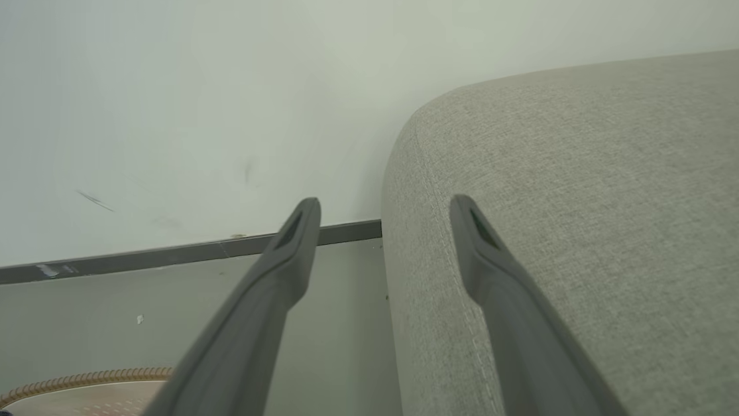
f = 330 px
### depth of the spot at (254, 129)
45.1 cm.

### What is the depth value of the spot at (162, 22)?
34.8 cm.

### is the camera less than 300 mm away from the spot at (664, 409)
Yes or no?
Yes.

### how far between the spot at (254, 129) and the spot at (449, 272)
36.6 cm.

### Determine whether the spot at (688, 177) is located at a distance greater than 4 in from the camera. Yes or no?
Yes.

